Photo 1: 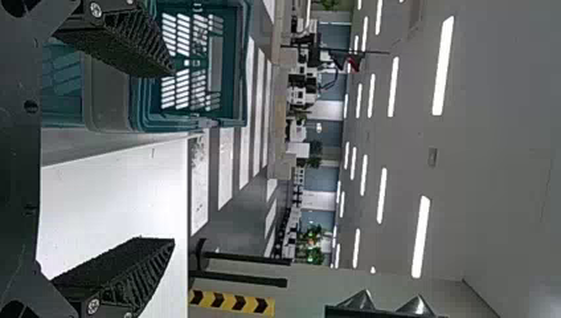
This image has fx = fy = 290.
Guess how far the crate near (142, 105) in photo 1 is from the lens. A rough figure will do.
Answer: 0.2m
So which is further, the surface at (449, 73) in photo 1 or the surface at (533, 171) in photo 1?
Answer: the surface at (449, 73) in photo 1
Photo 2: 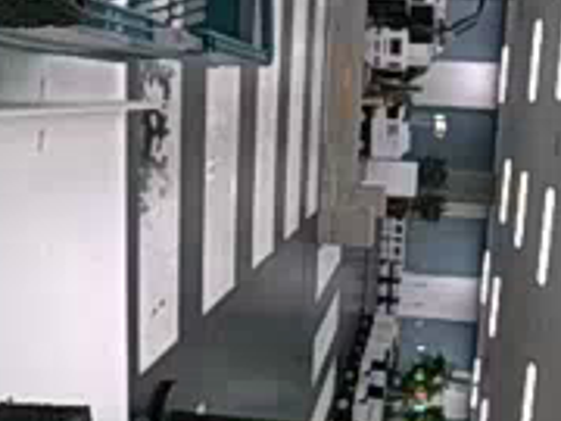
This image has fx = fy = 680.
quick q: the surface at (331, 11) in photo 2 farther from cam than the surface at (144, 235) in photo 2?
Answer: yes
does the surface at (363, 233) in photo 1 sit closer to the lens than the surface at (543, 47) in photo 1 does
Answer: no
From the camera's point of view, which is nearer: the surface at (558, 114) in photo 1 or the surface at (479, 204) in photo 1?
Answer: the surface at (558, 114) in photo 1
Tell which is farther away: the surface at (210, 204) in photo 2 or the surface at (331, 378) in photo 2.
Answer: the surface at (331, 378) in photo 2
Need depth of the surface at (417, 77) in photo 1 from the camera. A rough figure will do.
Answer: 4.8m
